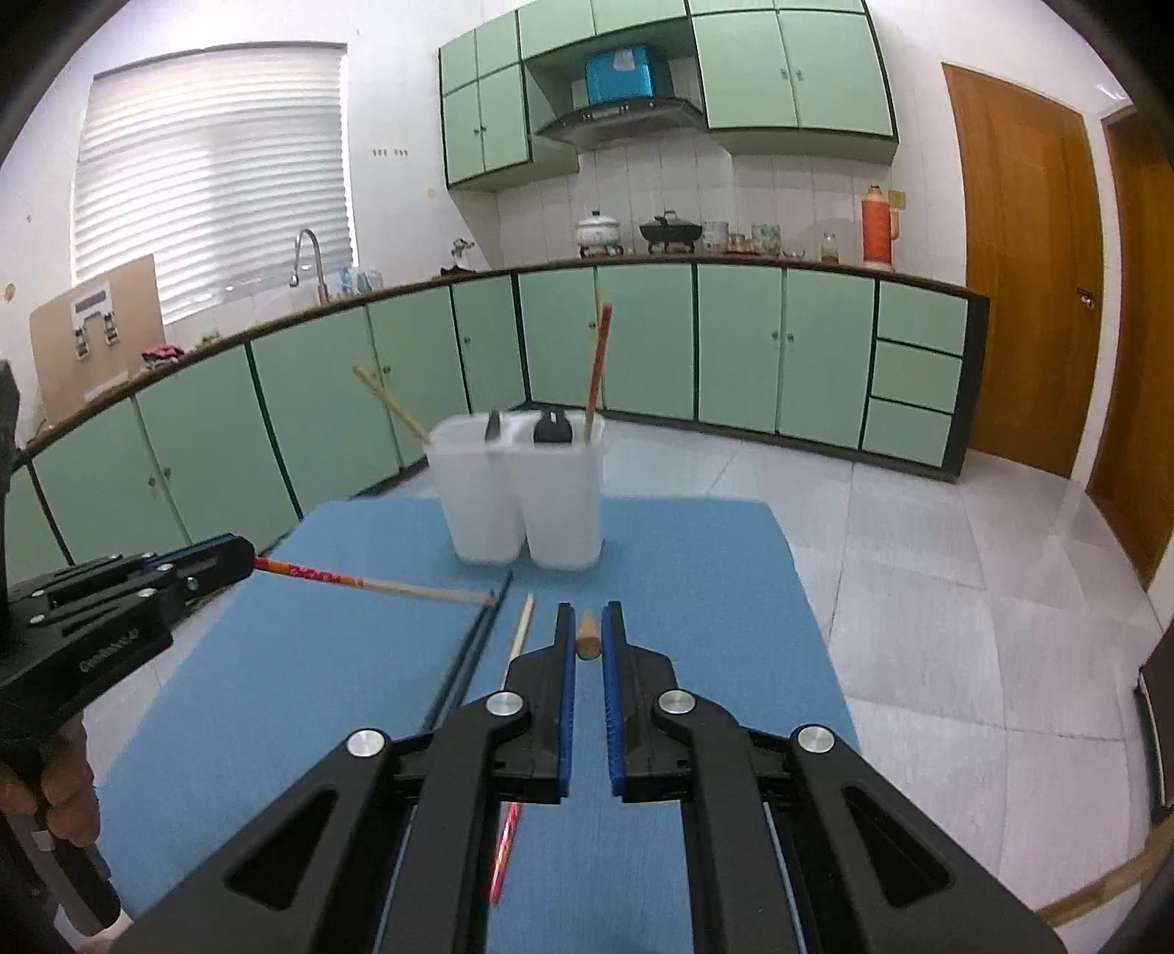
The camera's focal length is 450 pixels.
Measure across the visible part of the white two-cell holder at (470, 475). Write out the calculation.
Physical size ≈ 14.1 cm
Edges: (471, 415), (479, 563)
Size in the image = √((479 - 471)² + (563 - 415)²) = 148 px
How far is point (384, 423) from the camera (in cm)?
163.4
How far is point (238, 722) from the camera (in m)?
0.25
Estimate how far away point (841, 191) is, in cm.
149.3
